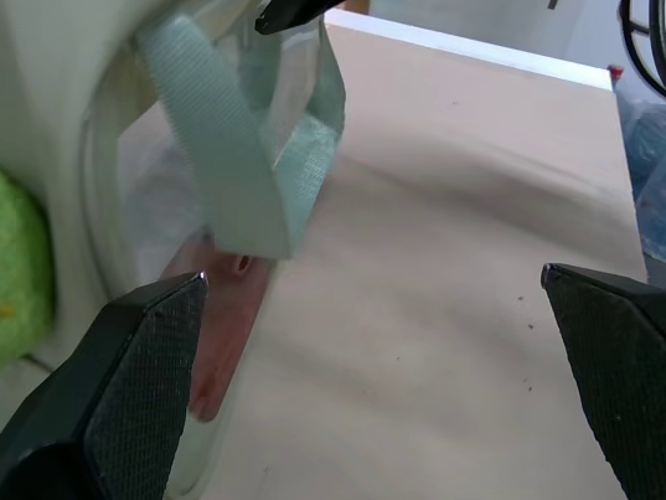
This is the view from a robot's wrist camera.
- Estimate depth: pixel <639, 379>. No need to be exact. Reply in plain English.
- The camera is 7 centimetres from pixel <639, 379>.
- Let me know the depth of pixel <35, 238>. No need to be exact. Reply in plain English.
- I'd estimate 9 centimetres.
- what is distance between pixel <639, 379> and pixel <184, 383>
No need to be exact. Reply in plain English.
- I'd say 7 centimetres.
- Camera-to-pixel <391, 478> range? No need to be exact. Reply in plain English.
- Approximately 17 centimetres.
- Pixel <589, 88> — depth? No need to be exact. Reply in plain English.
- Somewhere near 58 centimetres.
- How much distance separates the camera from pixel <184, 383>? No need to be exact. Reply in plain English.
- Roughly 9 centimetres from the viewpoint.
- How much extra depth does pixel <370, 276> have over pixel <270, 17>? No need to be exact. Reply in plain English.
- Something like 9 centimetres.
